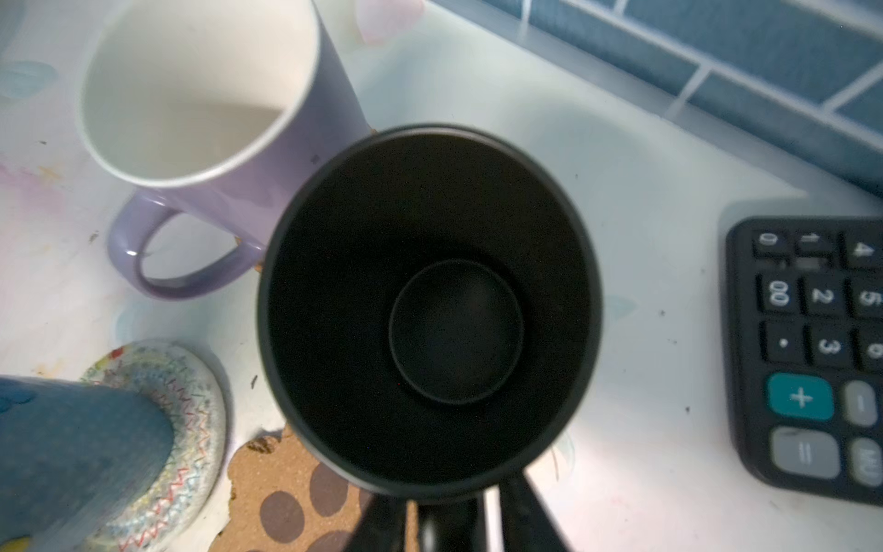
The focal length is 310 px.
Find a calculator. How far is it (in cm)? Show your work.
Location: (805, 267)
Opposite edges: (802, 218), (802, 491)
Span in the image = 491 - 218 = 273 px
Real span ~ 11.9 cm
Depth = focal length * real span / span in the image = 310 * 11.9 / 273 = 13.5 cm
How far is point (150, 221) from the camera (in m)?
0.109
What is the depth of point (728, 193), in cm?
17.7
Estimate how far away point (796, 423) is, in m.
0.138
